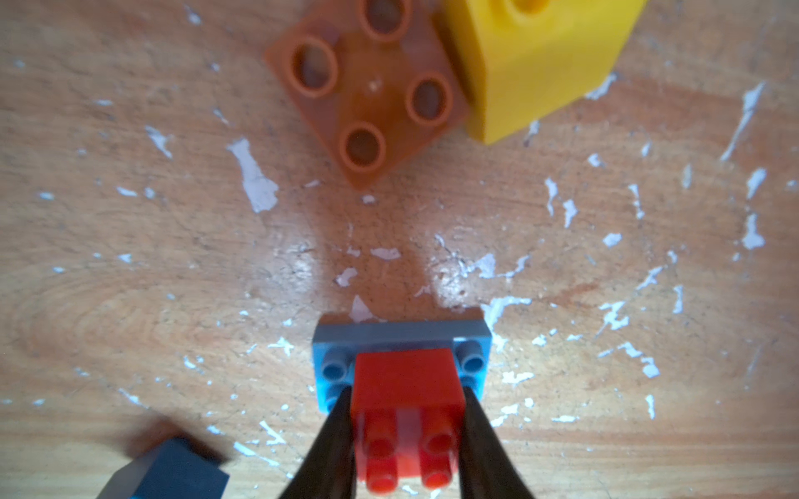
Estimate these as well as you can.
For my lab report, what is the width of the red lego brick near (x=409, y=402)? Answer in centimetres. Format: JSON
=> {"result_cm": 3.1}
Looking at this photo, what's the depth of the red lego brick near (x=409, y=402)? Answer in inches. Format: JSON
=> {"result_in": 3.1}
